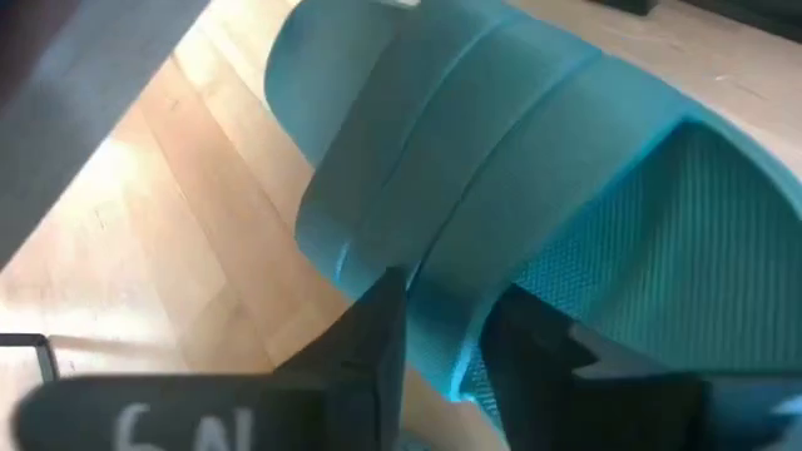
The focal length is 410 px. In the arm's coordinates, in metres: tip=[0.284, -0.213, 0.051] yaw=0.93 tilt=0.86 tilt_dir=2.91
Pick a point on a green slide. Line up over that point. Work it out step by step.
Green slide: at (526, 176)
Going straight down, the gripper lands at: (438, 293)
Error right in the image ≈ 0.028 m
Error up in the image ≈ 0.021 m
Image right, in the arm's axes = (cos(yaw), sin(yaw)) = (cos(0.93), sin(0.93)) = (0.598, 0.802)
Image up, in the arm's axes = (-sin(yaw), cos(yaw)) = (-0.802, 0.598)
Move = error right × image right + error up × image up = 0.028 × (0.598, 0.802) + 0.021 × (-0.802, 0.598) = (0.000, 0.035) m
Goal = tip + move = (0.284, -0.213) + (0.000, 0.035) = (0.284, -0.178) m
Distance to move = √(0.000² + 0.035²) = 0.035 m
Lined up to begin with (within 0.02 m)? 0.035 ≥ 0.02, so no
